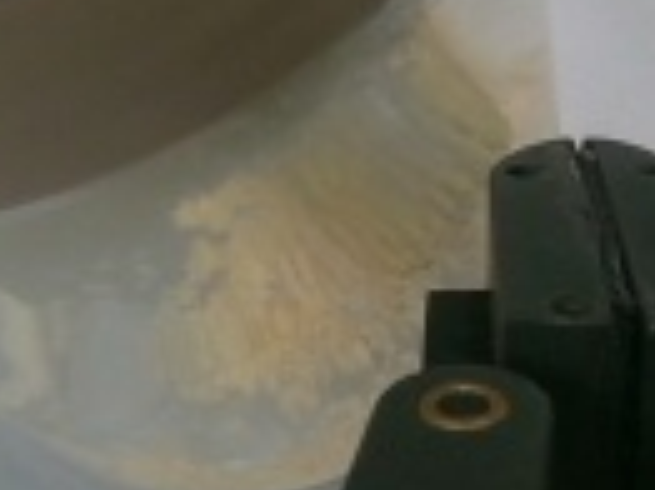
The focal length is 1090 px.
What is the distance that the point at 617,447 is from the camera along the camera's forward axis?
7.4cm

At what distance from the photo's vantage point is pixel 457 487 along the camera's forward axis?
0.201 ft

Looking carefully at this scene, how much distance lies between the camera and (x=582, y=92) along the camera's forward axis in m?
0.148

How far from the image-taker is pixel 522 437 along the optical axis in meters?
0.064
